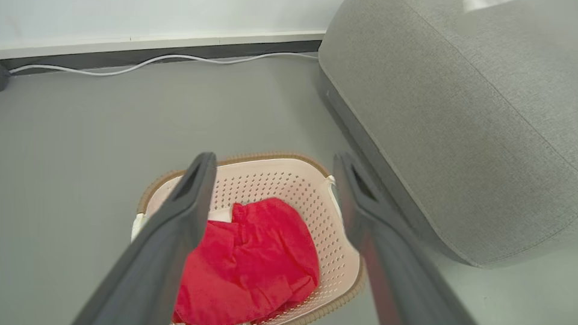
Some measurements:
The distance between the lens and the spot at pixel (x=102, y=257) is 16.2 inches.
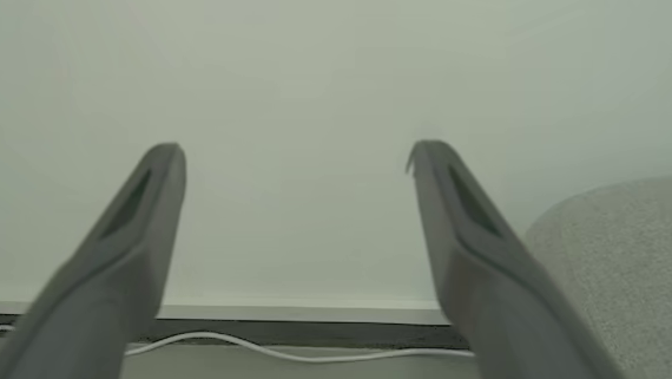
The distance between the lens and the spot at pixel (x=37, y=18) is 22.2 inches.
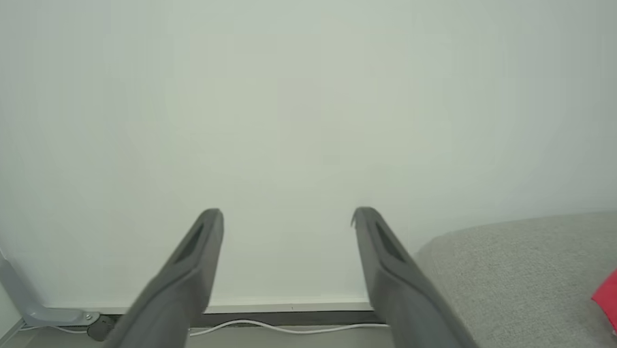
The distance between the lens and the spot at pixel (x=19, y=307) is 30.3 inches.
